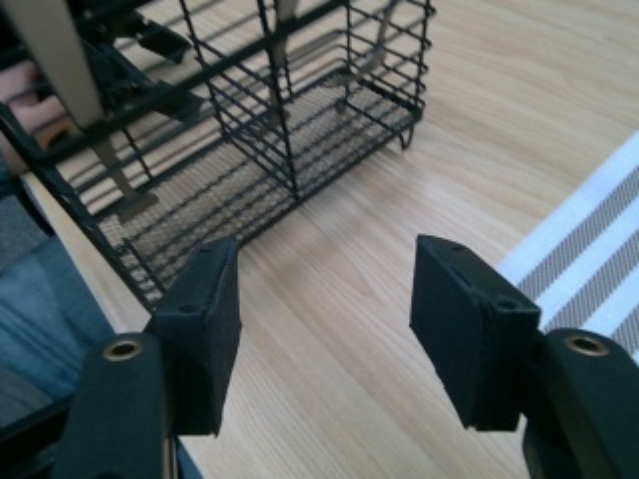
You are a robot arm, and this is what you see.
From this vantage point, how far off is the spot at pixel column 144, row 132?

About 33.5 cm.

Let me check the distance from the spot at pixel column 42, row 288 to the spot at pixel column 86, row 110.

About 24.9 cm.

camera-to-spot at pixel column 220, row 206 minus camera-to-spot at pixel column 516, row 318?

About 19.0 cm.

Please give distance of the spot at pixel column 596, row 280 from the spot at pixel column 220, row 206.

About 20.9 cm.

